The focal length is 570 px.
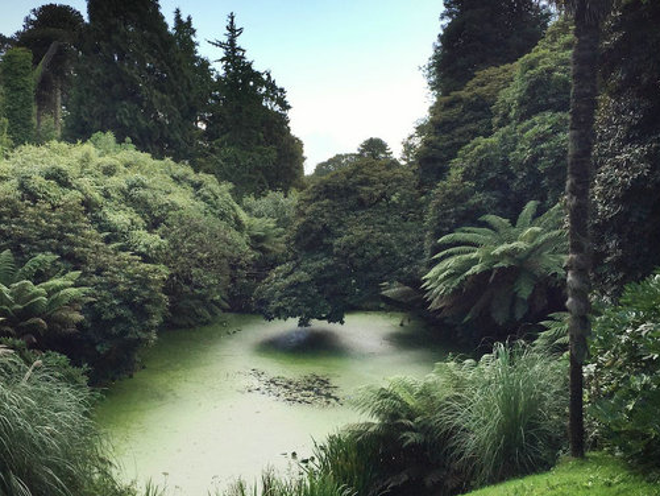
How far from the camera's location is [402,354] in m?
11.8

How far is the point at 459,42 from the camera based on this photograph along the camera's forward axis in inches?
766

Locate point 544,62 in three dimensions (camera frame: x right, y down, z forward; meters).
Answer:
(4.50, -3.89, 12.28)

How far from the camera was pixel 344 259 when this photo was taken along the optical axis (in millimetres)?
12651

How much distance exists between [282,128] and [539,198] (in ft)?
61.7

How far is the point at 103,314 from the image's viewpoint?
920 centimetres

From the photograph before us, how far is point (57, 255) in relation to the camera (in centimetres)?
945

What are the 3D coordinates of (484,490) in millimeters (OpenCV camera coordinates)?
(1424, 2247, 5338)

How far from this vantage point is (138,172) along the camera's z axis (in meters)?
14.6

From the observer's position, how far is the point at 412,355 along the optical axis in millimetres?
11705

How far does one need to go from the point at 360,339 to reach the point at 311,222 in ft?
9.54

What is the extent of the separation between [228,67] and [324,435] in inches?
928

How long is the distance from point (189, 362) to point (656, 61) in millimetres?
9122

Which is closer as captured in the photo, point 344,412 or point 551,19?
point 344,412

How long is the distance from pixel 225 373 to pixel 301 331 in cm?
317

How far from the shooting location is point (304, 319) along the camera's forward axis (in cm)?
1252

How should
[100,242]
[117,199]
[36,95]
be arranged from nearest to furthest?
[100,242]
[117,199]
[36,95]

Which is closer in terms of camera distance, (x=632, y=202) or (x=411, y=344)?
(x=632, y=202)

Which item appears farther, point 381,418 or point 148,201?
point 148,201

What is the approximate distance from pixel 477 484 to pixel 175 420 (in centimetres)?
442

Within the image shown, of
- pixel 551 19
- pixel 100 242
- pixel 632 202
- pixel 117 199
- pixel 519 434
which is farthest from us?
pixel 551 19

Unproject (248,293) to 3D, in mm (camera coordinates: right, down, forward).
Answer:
(-2244, 1245, 15462)

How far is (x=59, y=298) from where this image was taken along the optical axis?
825 cm
